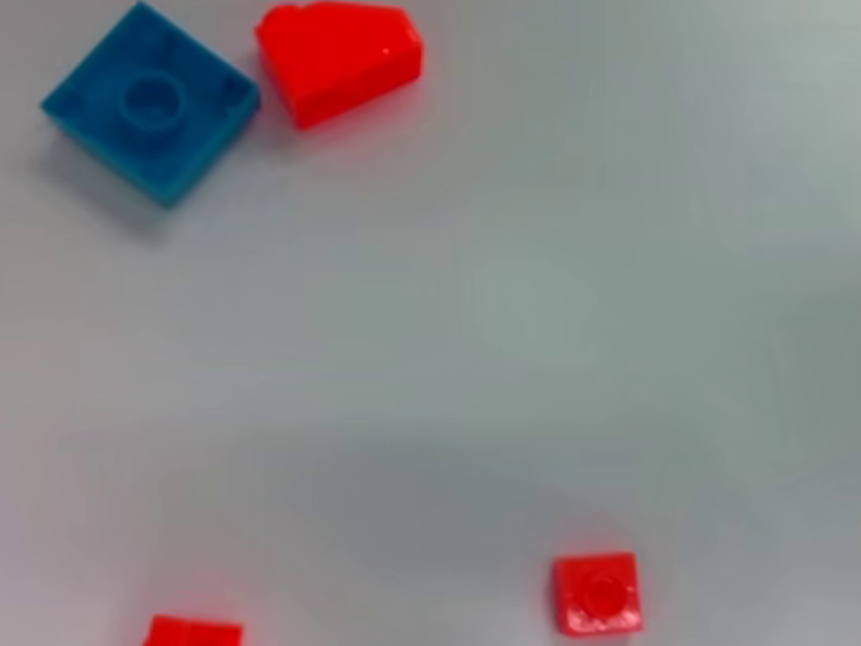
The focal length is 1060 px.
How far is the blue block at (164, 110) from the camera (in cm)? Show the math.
Actual size: about 3.4 cm
Endpoints: (93, 52), (216, 154)
Size in the image = sqrt((216 - 93)^2 + (154 - 52)^2) = 160 px
Distance from the camera = focal length * actual size / size in the image = 1060 * 3.4 / 160 = 22.5 cm
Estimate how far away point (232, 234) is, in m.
0.233
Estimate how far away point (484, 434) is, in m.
0.230
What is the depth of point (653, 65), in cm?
25.7
